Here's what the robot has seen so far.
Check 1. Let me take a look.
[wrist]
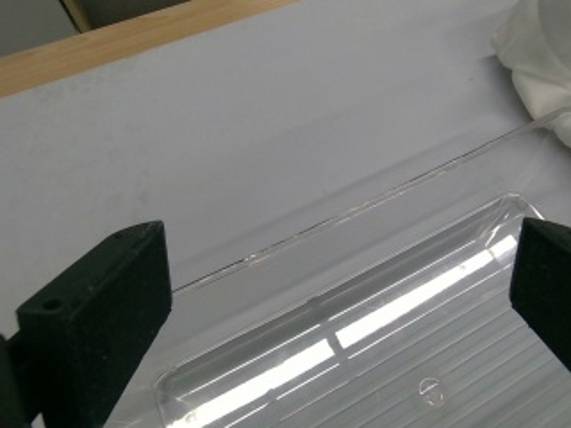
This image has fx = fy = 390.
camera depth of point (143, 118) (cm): 31.5
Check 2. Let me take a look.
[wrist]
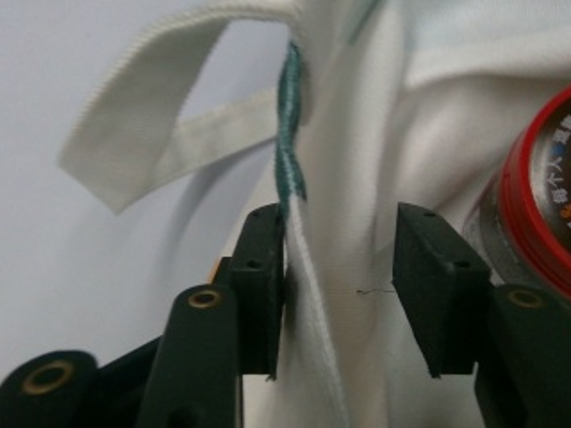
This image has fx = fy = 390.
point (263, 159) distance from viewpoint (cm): 19.6
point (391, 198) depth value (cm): 14.8
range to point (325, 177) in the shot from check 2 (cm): 13.4
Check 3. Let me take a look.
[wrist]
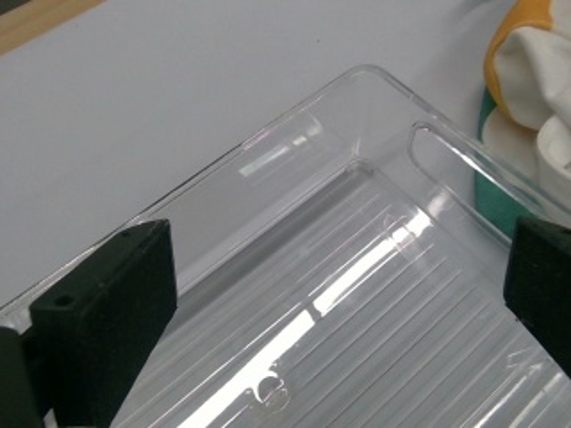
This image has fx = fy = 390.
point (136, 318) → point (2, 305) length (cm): 20.1
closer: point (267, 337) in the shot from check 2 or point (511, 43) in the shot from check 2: point (267, 337) in the shot from check 2
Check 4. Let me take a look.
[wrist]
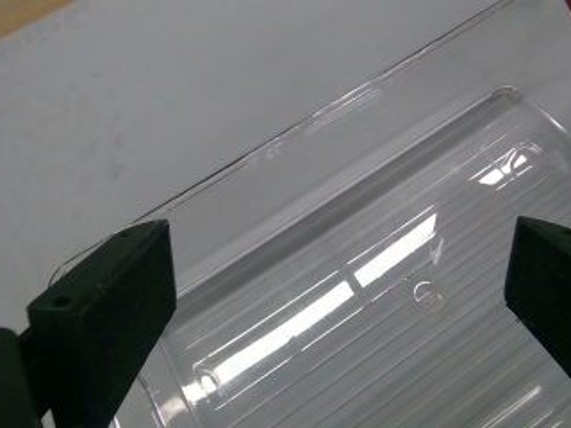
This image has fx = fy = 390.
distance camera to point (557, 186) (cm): 20.5
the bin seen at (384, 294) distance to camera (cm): 19.6
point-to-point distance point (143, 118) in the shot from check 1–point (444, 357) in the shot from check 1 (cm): 27.5
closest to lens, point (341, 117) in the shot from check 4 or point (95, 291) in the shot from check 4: point (95, 291) in the shot from check 4
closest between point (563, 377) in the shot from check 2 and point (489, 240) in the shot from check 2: point (563, 377) in the shot from check 2
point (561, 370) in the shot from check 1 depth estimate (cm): 19.6
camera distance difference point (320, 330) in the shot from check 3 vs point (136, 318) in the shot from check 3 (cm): 12.0
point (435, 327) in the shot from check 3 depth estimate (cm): 19.4
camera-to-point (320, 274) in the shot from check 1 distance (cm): 23.4
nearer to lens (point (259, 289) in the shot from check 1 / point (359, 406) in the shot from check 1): point (359, 406) in the shot from check 1
